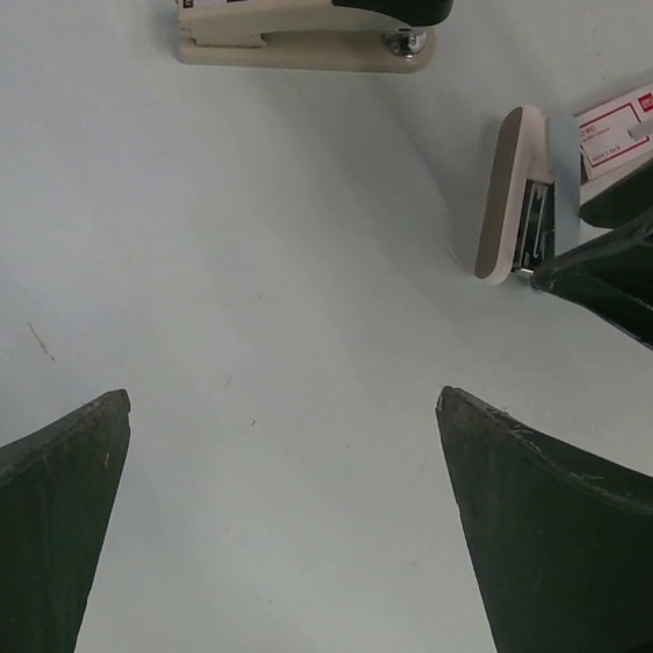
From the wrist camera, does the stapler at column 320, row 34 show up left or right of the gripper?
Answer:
right
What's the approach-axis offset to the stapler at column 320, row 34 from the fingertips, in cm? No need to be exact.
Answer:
24
